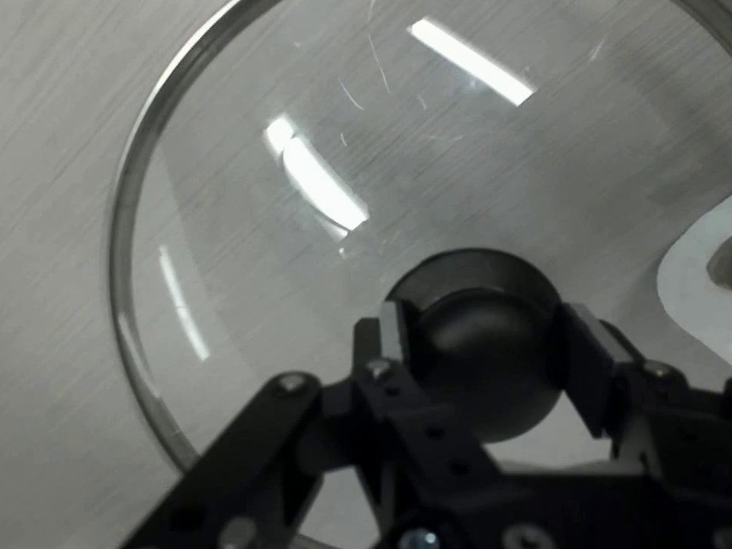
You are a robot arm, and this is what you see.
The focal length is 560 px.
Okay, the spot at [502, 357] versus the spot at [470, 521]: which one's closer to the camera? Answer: the spot at [470, 521]
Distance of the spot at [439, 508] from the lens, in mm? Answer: 82 millimetres
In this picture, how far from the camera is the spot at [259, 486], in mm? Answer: 90 millimetres
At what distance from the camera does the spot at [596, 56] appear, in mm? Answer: 303 millimetres
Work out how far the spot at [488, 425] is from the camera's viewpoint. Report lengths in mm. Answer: 157 millimetres
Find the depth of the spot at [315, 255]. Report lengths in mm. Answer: 369 millimetres
